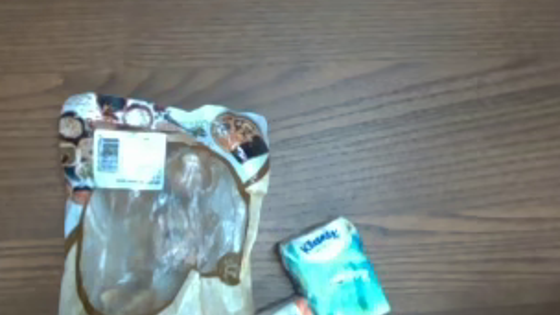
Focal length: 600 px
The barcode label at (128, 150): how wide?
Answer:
4.7 cm
